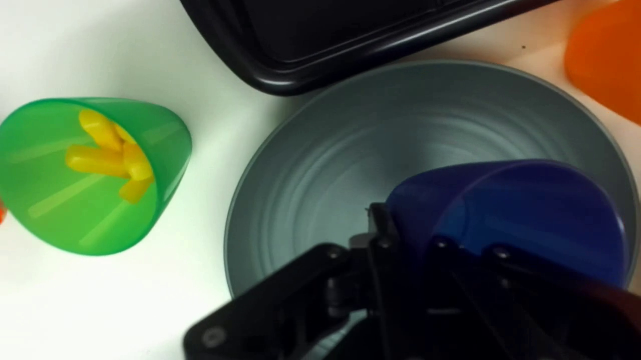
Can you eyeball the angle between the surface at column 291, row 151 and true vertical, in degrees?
43
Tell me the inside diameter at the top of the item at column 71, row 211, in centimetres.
7.3
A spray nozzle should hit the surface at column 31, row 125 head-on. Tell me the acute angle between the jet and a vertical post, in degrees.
79
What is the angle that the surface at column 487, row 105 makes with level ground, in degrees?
42
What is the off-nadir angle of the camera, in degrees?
21
